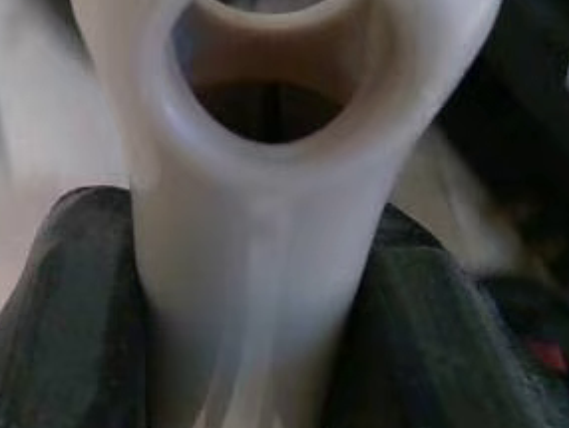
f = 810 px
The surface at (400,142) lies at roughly 6 centimetres from the camera.
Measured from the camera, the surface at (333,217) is 7 centimetres away.
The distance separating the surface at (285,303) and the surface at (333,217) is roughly 1 centimetre.
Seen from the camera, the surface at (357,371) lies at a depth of 8 centimetres.
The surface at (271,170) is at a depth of 6 centimetres.
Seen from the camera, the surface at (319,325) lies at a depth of 7 centimetres.
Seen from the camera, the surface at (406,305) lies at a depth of 7 centimetres.
